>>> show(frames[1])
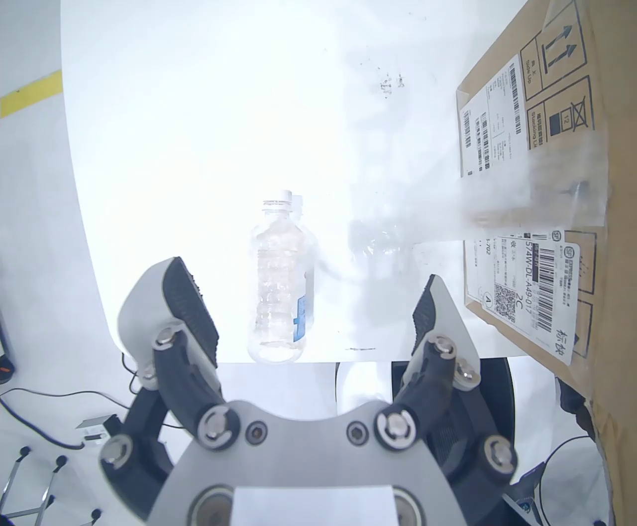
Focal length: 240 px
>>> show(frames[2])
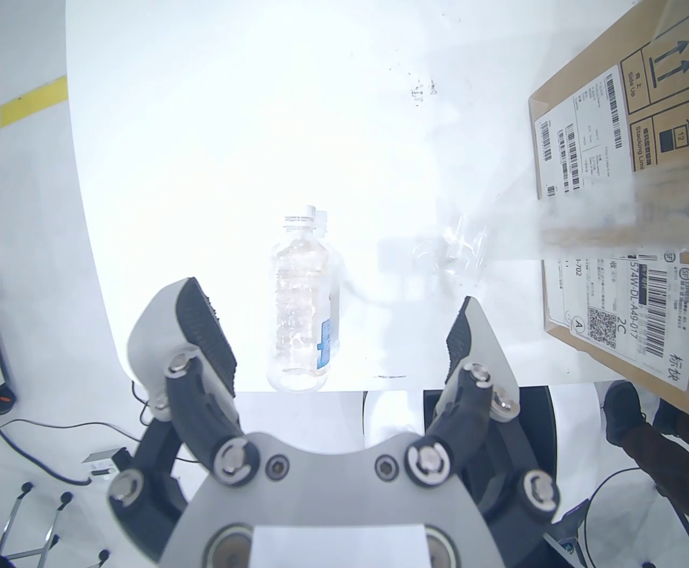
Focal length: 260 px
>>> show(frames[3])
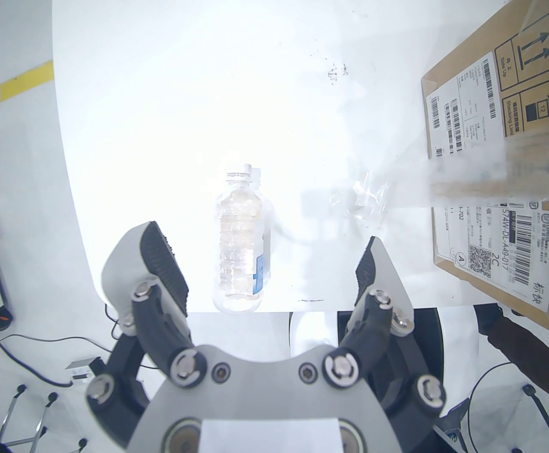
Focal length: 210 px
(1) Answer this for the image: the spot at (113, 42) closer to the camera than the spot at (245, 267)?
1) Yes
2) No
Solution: 2
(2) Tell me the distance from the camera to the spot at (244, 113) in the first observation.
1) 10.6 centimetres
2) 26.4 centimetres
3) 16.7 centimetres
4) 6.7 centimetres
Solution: 2
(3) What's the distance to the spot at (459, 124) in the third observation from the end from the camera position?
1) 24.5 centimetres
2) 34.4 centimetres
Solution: 1
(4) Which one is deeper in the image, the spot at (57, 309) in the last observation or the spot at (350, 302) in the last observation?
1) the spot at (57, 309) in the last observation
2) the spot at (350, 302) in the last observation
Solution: 1
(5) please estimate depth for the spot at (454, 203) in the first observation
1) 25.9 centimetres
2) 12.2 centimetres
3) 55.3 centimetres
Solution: 1
